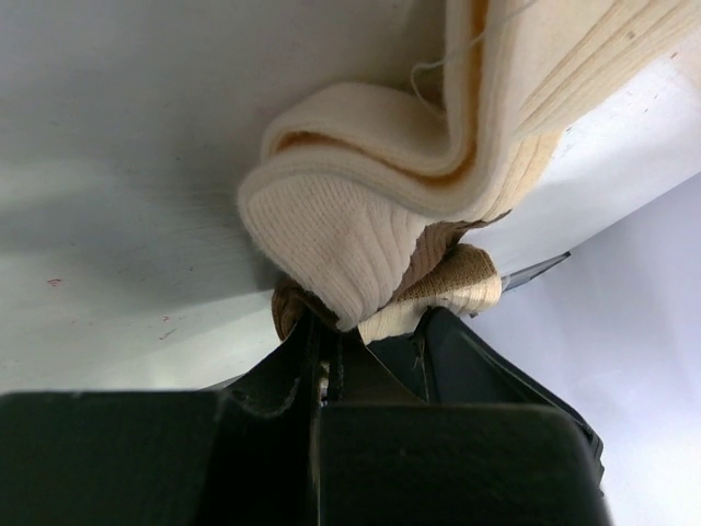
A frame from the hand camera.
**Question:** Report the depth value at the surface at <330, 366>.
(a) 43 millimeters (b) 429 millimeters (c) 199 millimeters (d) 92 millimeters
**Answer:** (d)

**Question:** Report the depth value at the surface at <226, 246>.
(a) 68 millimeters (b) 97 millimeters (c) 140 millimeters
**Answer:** (b)

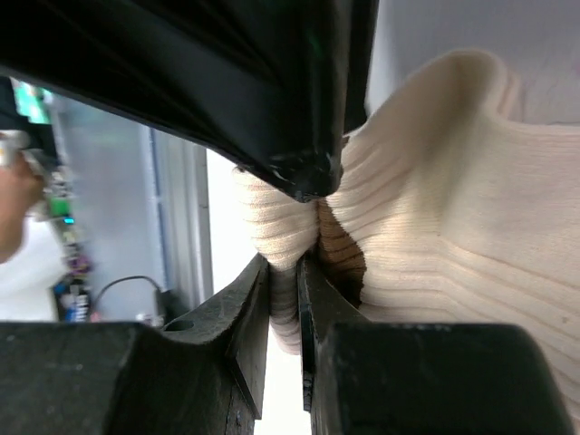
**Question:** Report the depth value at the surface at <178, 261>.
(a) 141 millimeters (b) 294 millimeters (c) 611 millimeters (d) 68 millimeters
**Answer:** (b)

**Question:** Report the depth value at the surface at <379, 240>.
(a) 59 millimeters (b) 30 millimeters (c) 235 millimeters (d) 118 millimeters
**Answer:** (d)

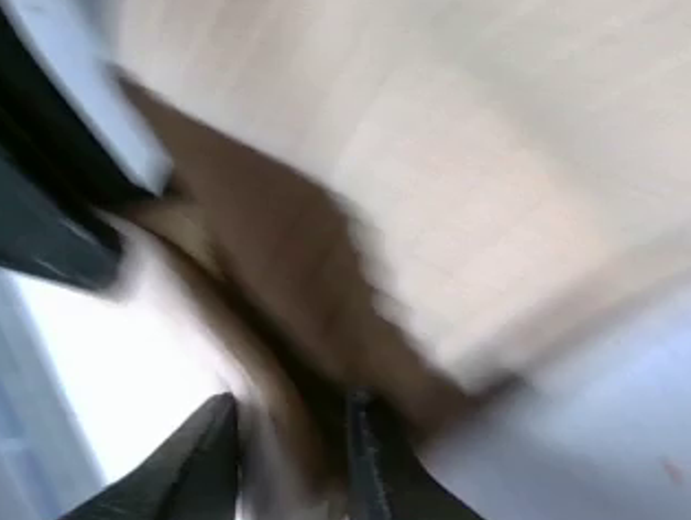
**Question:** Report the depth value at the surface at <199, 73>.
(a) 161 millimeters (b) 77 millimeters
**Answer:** (a)

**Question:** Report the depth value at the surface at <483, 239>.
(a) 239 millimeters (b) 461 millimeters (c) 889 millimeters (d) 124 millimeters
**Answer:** (d)

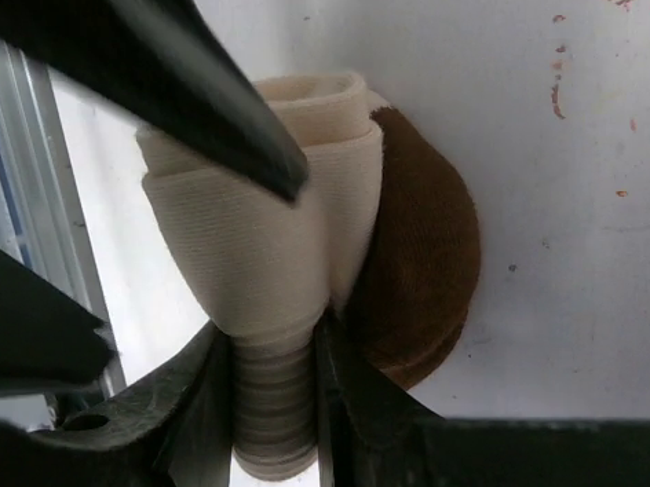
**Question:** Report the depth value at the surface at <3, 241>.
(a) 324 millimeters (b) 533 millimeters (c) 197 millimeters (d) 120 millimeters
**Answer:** (a)

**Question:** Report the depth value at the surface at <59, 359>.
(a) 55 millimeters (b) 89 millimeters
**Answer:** (b)

